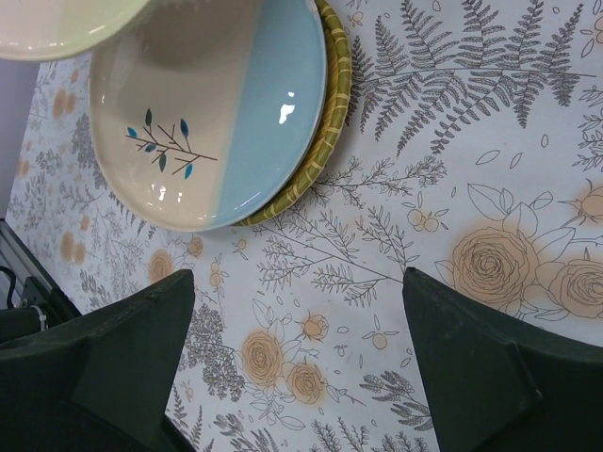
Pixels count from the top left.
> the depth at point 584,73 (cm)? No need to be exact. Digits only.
17
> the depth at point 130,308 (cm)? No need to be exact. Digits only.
10
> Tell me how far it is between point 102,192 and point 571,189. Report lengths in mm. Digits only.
454
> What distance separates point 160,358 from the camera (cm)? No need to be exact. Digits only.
11
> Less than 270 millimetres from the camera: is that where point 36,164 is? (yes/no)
No
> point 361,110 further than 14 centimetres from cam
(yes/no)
Yes
